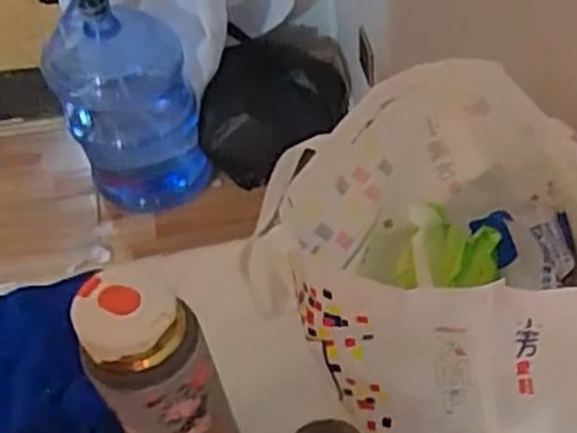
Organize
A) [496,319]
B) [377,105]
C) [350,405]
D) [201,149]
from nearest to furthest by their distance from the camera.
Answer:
[496,319] < [350,405] < [377,105] < [201,149]

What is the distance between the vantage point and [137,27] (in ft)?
5.605

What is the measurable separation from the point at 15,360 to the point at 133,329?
0.876ft

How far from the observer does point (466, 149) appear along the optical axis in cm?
70.0

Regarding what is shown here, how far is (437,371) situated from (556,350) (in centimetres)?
9.1

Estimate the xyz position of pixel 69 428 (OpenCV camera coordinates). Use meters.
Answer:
(-0.163, 0.163, 0.629)

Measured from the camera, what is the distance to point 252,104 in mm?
1777

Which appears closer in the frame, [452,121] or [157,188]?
[452,121]

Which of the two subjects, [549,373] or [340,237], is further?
[340,237]

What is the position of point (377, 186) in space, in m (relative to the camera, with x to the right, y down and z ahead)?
(0.075, -0.026, 0.656)

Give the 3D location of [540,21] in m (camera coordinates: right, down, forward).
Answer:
(0.586, -0.460, 1.761)

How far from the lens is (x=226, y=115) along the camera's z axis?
178.2cm

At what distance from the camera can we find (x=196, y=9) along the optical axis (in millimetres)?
1764

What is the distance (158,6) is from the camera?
5.888 ft

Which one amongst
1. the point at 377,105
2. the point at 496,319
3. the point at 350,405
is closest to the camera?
the point at 496,319

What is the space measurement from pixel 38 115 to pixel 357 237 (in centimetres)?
163.1

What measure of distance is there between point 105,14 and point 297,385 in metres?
1.088

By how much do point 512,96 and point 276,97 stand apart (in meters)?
1.137

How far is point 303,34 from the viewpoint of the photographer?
200.2 centimetres

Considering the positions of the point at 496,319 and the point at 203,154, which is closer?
the point at 496,319

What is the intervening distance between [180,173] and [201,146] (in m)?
0.111

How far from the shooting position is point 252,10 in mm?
1780

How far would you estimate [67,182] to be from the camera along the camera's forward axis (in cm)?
192.2
